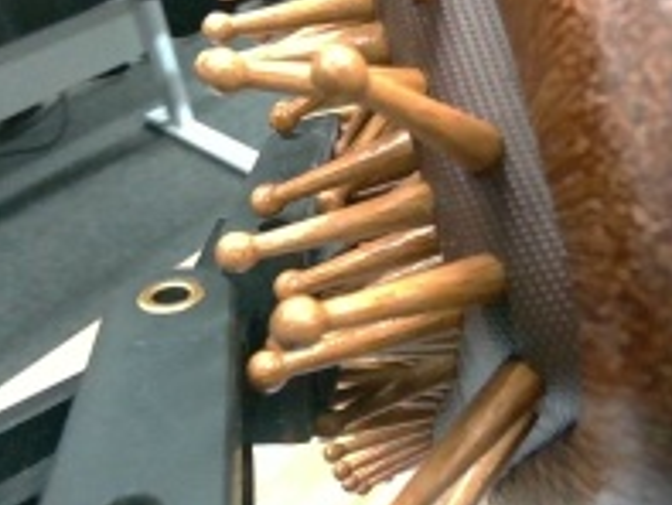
So how far away from us is the surface at (155, 261) in this picture? Reply in plain English.
=> It's roughly 1.62 meters from the lens.
So how far away from us is the surface at (124, 189) in this picture? Reply in plain English.
=> It's roughly 1.85 meters from the lens.
So how far away from us is the surface at (230, 124) in this picture? Reply in plain English.
=> It's roughly 2.02 meters from the lens.
So how far away from us is the surface at (496, 431) in this picture? Reply in plain English.
=> It's roughly 0.07 meters from the lens.
So how far away from us is the surface at (475, 458) in this picture? Reply in plain English.
=> It's roughly 0.07 meters from the lens.
So how far away from us is the surface at (202, 397) in this picture? Reply in plain English.
=> It's roughly 0.07 meters from the lens.
